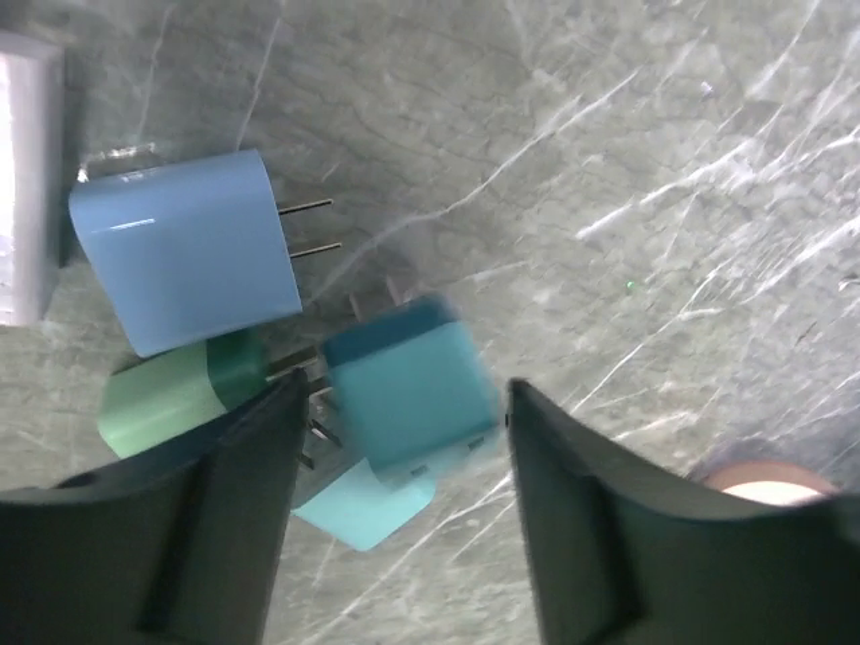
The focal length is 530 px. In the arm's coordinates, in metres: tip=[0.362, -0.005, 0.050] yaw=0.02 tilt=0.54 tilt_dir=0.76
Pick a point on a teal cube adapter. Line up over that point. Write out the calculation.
Teal cube adapter: pixel (410, 383)
Where the gripper would land: (407, 388)
Gap right in the picture ≈ -0.004 m
Gap up in the picture ≈ 0.010 m
Picture right, in the arm's axes = (cos(yaw), sin(yaw)) = (cos(0.02), sin(0.02)) = (1.000, 0.020)
Picture up, in the arm's axes = (-sin(yaw), cos(yaw)) = (-0.020, 1.000)
Move = gap right × picture right + gap up × picture up = -0.004 × (1.000, 0.020) + 0.010 × (-0.020, 1.000) = (-0.004, 0.010) m
Goal = tip + move = (0.362, -0.005) + (-0.004, 0.010) = (0.358, 0.005) m
Distance to move = √((-0.004)² + 0.010²) = 0.011 m
Lined up to begin with (within 0.02 m)? 0.011 < 0.02, so yes
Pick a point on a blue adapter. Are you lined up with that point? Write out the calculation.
Blue adapter: pixel (188, 250)
Where the gripper would land: (407, 388)
Gap right in the picture ≈ -0.048 m
Gap up in the picture ≈ 0.045 m
Picture right, in the arm's axes = (cos(yaw), sin(yaw)) = (cos(0.02), sin(0.02)) = (1.000, 0.020)
Picture up, in the arm's axes = (-sin(yaw), cos(yaw)) = (-0.020, 1.000)
Move = gap right × picture right + gap up × picture up = -0.048 × (1.000, 0.020) + 0.045 × (-0.020, 1.000) = (-0.049, 0.044) m
Goal = tip + move = (0.362, -0.005) + (-0.049, 0.044) = (0.313, 0.039) m
Distance to move = √((-0.049)² + 0.044²) = 0.066 m
Lined up (within 0.02 m)? 0.066 ≥ 0.02, so no
